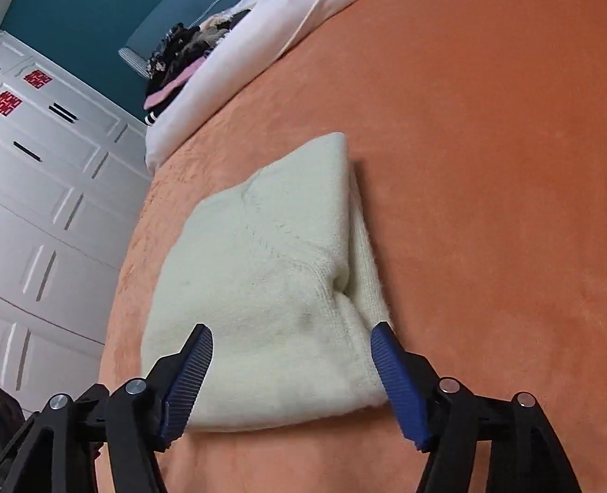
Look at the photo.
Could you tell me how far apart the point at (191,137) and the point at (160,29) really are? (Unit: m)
roughly 1.130 m

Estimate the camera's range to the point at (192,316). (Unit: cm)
Close to 21.8 cm.

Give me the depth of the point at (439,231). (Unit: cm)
18.8 cm or so.

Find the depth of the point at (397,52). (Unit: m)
The depth is 0.345 m.

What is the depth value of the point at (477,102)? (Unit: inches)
It's 8.4 in away.

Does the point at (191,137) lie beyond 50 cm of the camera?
yes

